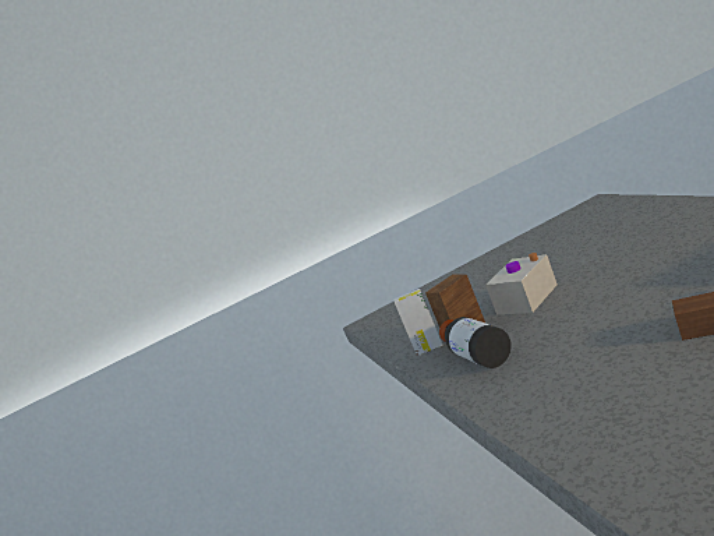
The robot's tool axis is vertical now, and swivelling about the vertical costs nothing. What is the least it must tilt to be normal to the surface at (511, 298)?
~90°.

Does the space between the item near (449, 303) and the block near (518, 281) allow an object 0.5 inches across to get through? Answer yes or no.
Yes.

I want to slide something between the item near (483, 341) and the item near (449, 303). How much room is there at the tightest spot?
~0.2 inches.

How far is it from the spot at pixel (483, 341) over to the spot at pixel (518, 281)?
~5.4 inches.

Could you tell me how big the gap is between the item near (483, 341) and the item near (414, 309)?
~0.9 inches.

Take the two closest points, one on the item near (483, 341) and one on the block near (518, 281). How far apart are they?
~2.8 inches.

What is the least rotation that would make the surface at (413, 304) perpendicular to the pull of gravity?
~89°.

